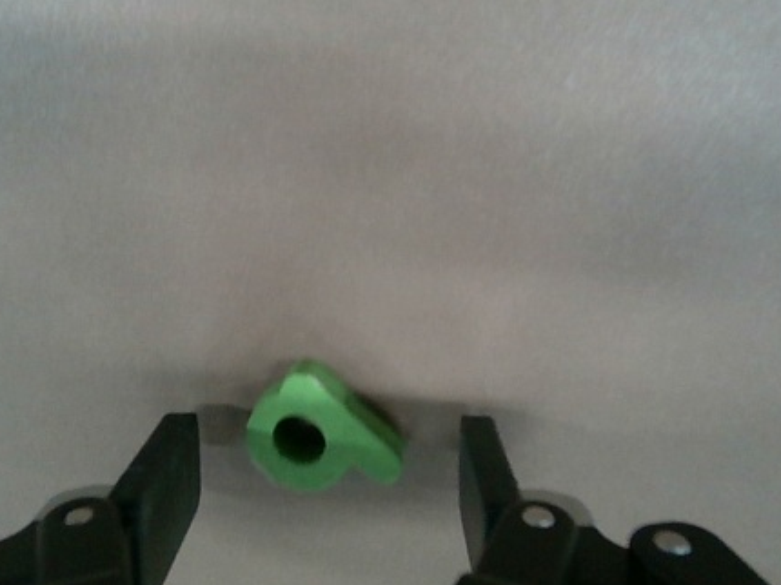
To touch the small green foam letter at 320,431, the robot must shift its gripper 0.0 inches to the left, 0.6 inches up and 0.4 inches back.
